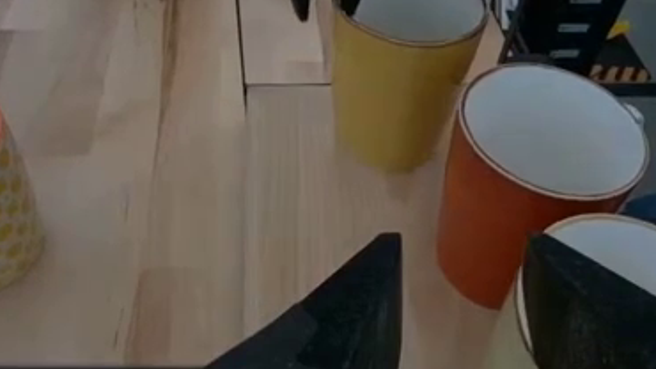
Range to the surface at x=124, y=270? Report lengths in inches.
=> Depth: 15.7 in.
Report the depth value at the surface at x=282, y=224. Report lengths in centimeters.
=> 37.3 cm from the camera.
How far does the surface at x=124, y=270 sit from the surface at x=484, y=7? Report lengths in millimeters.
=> It's about 282 mm.
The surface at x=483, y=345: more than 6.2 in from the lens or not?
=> Yep
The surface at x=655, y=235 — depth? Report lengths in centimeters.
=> Roughly 23.2 cm from the viewpoint.
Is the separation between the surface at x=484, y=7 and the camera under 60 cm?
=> Yep
